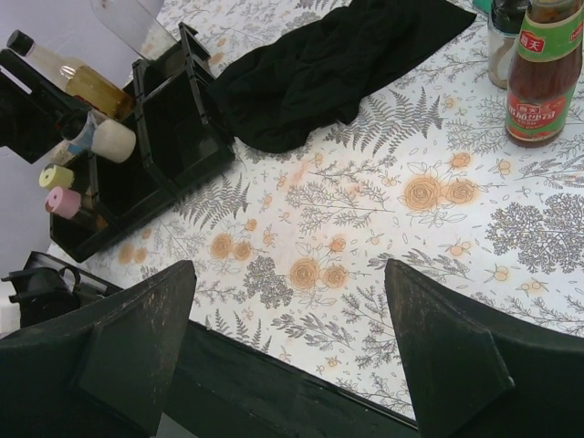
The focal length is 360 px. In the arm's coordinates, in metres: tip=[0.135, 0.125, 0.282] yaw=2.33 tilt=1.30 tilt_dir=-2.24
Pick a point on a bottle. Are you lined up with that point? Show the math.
Bottle: pixel (546, 66)
Where the gripper would land if lowered vertically: (415, 329)
Offset right in the picture ≈ 0.145 m
Offset up in the picture ≈ 0.179 m
Picture right, in the arm's axes = (cos(yaw), sin(yaw)) = (cos(2.33), sin(2.33)) = (-0.688, 0.725)
Picture up, in the arm's axes = (-sin(yaw), cos(yaw)) = (-0.725, -0.688)
Move = offset right * picture right + offset up * picture up = 0.145 * (-0.688, 0.725) + 0.179 * (-0.725, -0.688) = (-0.230, -0.018) m
Goal = tip + move = (0.135, 0.125) + (-0.230, -0.018) = (-0.095, 0.107) m
Length of the move = sqrt((-0.230)^2 + (-0.018)^2) = 0.231 m
Lined up (within 0.02 m)? 0.231 >= 0.02, so no
